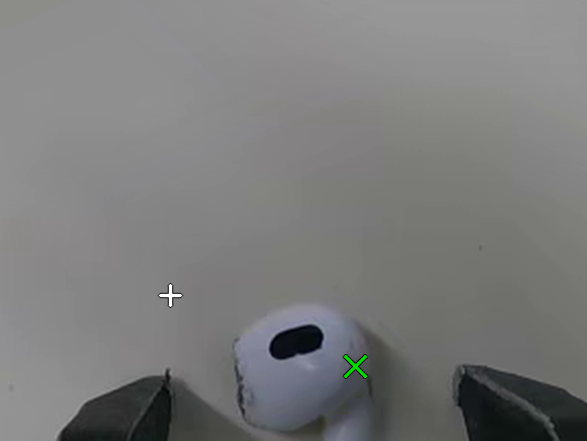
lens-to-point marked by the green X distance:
9.5 cm
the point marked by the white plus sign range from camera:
10.2 cm
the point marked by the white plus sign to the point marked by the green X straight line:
2.6 cm
